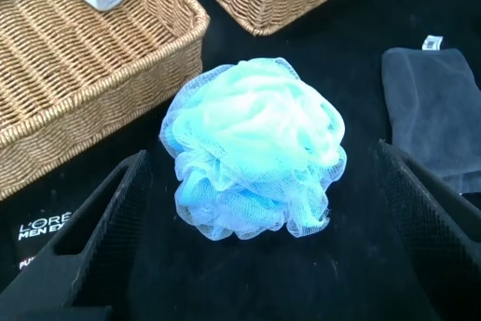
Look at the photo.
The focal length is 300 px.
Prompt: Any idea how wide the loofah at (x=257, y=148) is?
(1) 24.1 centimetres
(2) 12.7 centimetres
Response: (2) 12.7 centimetres

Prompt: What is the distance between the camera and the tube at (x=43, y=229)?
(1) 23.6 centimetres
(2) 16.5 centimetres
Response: (1) 23.6 centimetres

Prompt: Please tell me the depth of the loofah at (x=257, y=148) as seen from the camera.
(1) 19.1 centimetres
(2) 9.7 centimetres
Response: (1) 19.1 centimetres

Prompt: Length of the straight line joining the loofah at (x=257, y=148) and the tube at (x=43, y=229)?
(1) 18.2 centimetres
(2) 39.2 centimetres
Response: (1) 18.2 centimetres

